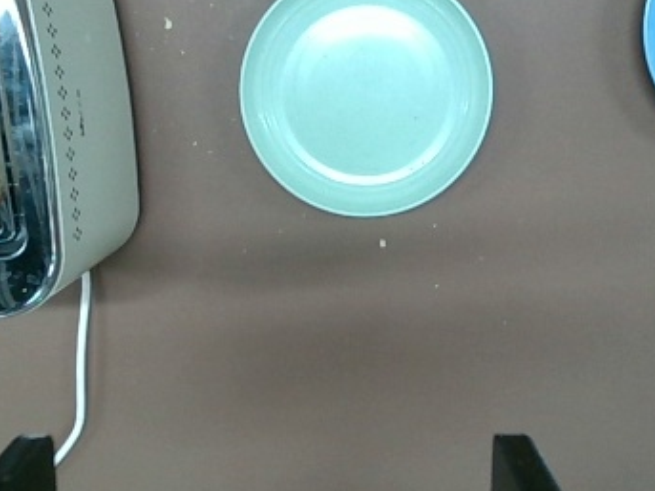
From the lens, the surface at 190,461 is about 691 millimetres away.
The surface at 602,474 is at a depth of 669 millimetres.
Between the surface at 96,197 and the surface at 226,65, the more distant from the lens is the surface at 226,65.
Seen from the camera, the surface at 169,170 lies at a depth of 625 millimetres.
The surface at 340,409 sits 669 millimetres from the camera.
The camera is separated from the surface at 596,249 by 619 millimetres.
